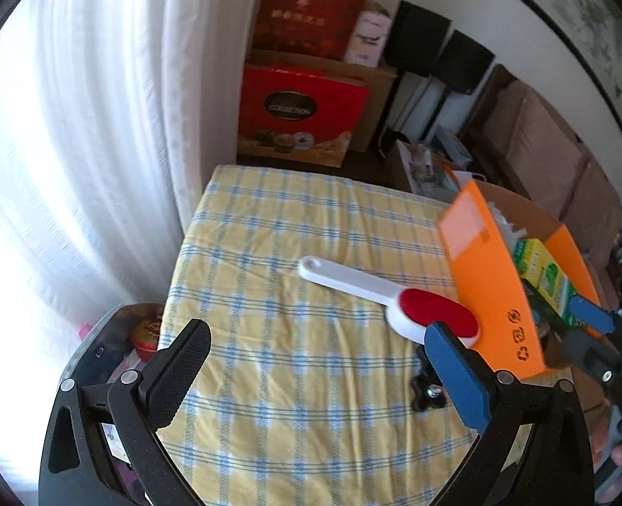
Q: The orange cardboard box located at (494, 297) nearer to the lens than the spot at (122, 268)?
A: Yes
